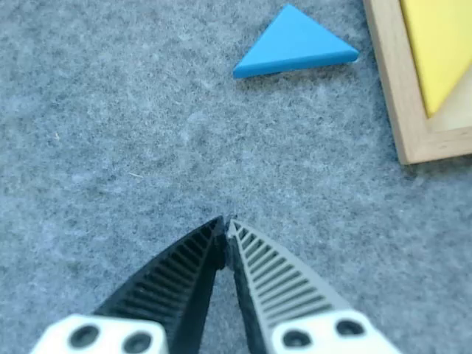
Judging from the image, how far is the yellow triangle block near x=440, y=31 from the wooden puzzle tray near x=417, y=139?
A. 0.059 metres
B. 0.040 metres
B. 0.040 metres
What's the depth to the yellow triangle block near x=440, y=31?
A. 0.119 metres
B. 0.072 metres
A. 0.119 metres
